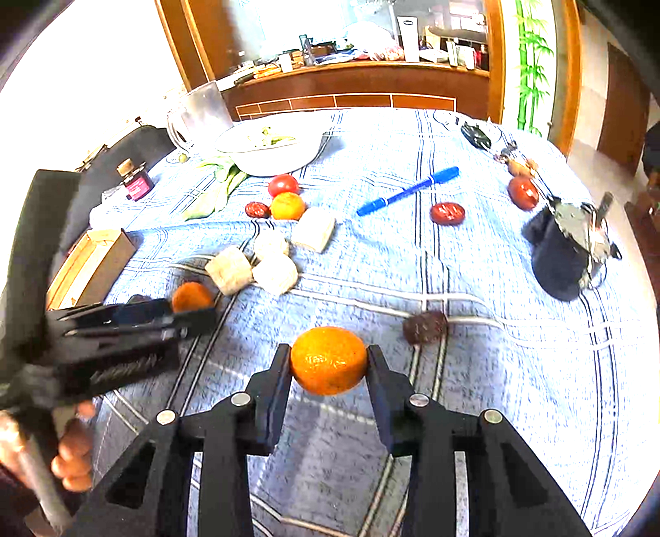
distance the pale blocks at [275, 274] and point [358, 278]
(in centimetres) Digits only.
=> 5.9
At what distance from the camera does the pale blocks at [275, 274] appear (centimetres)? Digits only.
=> 17.3
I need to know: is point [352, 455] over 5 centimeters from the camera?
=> yep
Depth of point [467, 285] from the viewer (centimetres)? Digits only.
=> 15.2
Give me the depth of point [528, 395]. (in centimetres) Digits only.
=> 10.2
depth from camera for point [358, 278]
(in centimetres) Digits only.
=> 18.2
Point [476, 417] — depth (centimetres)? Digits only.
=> 6.8
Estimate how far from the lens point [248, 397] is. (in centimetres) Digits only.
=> 7.7
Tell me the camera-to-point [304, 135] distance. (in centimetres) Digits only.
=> 30.2
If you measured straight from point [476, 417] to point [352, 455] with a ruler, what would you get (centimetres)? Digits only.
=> 7.5
